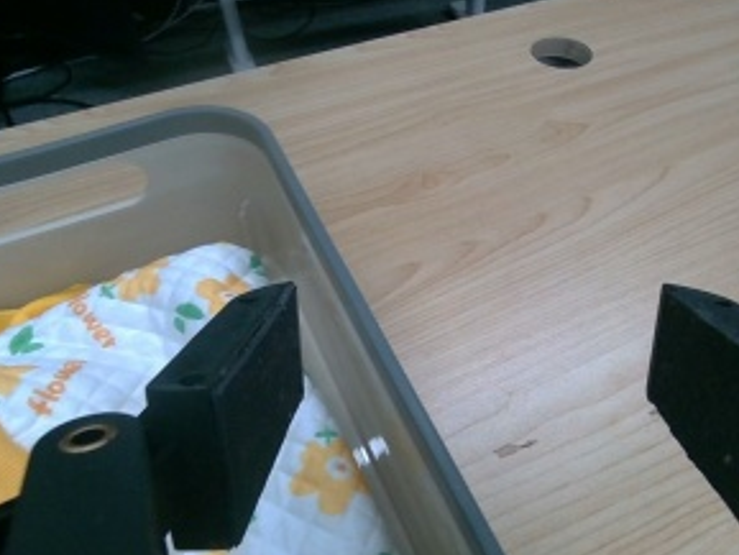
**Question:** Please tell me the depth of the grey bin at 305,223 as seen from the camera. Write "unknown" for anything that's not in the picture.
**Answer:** 20.9 centimeters

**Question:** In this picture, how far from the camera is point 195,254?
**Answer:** 25.9 centimeters

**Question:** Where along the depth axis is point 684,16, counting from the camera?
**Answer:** 46.7 centimeters

